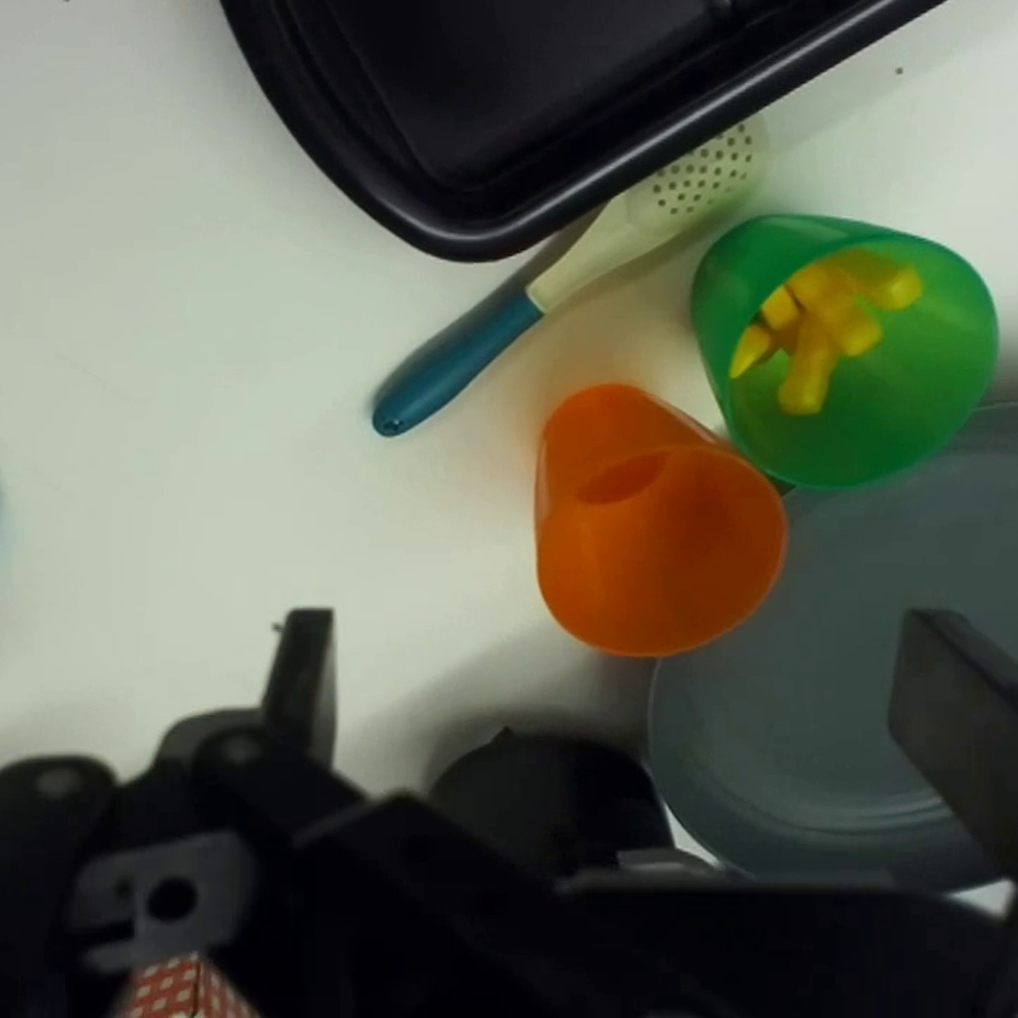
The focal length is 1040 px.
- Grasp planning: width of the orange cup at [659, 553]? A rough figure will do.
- 8 centimeters
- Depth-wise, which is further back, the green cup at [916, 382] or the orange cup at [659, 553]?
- The orange cup
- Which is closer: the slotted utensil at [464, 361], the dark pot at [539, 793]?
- The slotted utensil
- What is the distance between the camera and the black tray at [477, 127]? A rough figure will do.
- 33 centimeters
